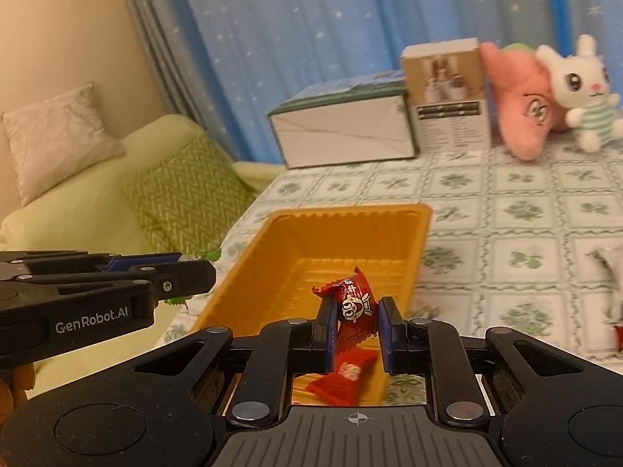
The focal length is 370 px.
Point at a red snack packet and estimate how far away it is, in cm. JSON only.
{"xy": [353, 295], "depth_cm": 14.3}
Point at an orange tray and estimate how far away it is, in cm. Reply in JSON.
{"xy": [302, 249], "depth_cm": 49.0}
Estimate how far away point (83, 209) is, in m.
1.02
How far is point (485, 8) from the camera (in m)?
0.70
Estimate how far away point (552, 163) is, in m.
0.52
